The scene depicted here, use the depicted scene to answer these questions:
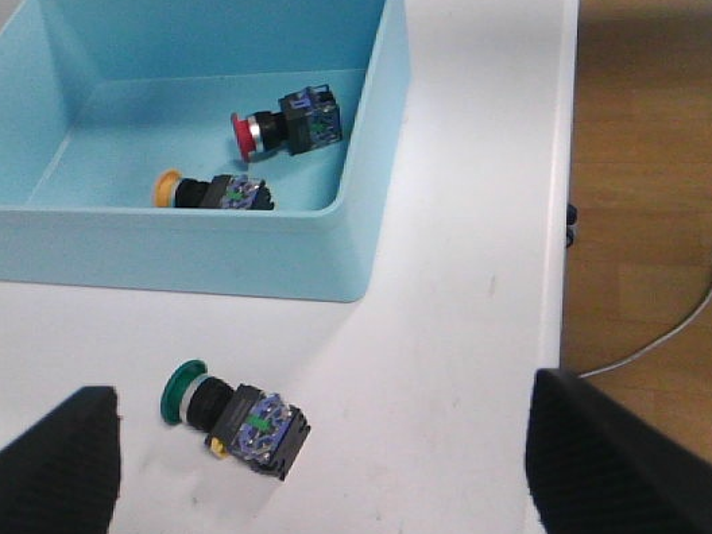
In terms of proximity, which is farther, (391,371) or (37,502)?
(391,371)

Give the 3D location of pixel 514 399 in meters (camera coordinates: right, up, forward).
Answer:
(0.083, -0.069, 0.354)

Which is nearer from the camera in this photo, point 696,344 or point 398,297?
point 398,297

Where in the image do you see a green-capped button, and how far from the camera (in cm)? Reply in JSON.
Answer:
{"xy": [238, 416], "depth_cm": 35.3}

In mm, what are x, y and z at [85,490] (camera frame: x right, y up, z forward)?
(-36, -30, 91)

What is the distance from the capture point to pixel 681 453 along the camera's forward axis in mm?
81

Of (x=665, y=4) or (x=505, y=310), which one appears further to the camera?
(x=665, y=4)

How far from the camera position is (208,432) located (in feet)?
1.19

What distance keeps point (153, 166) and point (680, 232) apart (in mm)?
882

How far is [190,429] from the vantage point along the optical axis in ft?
1.25

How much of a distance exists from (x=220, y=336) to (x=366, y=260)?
10.3 centimetres

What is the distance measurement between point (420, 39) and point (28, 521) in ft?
1.62

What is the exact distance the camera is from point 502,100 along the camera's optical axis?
46.3 centimetres

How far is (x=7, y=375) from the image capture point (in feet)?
1.39

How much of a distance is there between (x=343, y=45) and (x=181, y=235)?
0.740 feet

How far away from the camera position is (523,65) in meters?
0.48

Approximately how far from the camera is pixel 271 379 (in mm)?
387

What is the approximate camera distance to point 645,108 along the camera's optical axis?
1.24 m
